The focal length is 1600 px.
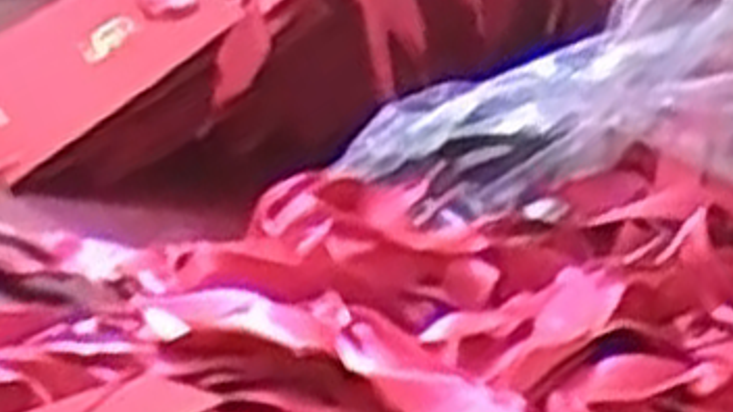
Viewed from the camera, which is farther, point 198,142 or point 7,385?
point 198,142

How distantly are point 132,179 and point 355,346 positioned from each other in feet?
0.957

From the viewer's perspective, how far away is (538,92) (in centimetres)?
75.8

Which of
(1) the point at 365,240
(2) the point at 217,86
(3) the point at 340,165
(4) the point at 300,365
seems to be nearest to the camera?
(4) the point at 300,365

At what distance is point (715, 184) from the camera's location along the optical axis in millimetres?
732

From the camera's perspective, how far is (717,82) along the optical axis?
2.429ft

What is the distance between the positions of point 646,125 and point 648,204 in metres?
0.040

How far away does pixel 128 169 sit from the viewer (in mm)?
814

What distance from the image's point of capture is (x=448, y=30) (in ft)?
2.793

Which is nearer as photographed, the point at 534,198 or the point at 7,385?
the point at 7,385

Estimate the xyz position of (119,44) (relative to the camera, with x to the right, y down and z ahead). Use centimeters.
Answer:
(-13.2, -8.7, 87.6)

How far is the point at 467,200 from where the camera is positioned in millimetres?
750

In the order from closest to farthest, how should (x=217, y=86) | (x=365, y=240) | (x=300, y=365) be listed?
(x=300, y=365)
(x=365, y=240)
(x=217, y=86)

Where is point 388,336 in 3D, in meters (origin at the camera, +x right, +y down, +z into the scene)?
(0.008, 0.047, 0.579)

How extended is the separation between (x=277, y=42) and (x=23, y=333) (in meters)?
0.255

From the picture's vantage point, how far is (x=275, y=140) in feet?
2.775

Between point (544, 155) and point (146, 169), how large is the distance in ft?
0.674

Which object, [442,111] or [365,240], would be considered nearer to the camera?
[365,240]

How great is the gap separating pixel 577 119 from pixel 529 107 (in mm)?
24

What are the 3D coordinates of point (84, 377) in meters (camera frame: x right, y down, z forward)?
(-0.098, 0.060, 0.568)

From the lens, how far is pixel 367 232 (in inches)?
24.89

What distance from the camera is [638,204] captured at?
0.732m
